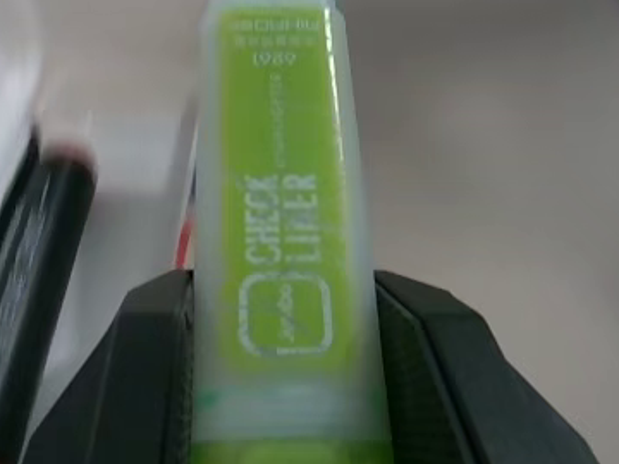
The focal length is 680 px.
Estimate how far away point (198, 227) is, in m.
0.095
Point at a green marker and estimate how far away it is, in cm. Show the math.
Pixel: (284, 265)
Edge pixels: (195, 323), (377, 323)
Apparent size = 377 - 195 = 182 px
Real size: about 2.2 cm
Depth = focal length * real size / apparent size = 680 * 2.2 / 182 = 8.2 cm
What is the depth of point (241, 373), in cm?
8.0
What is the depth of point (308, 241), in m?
0.088
